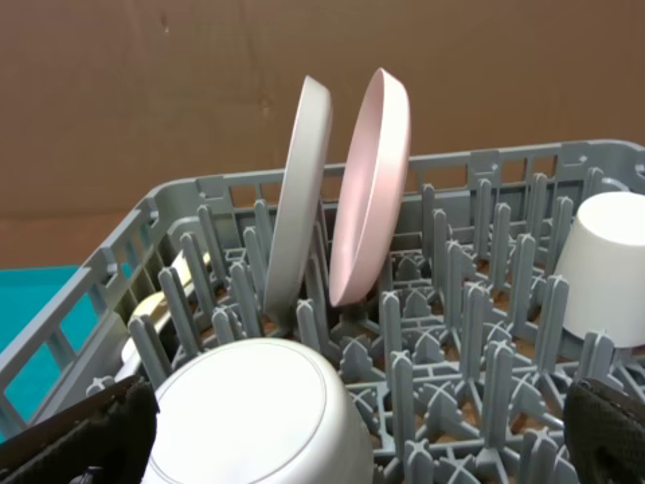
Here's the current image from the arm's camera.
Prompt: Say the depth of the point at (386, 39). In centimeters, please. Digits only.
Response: 52.7

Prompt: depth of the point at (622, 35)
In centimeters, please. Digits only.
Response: 49.0

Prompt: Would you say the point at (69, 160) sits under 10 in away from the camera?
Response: No.

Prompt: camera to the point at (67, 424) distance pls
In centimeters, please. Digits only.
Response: 7.3

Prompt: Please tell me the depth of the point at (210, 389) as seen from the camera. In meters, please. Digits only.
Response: 0.215

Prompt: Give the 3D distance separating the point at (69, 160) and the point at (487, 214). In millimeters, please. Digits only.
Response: 585

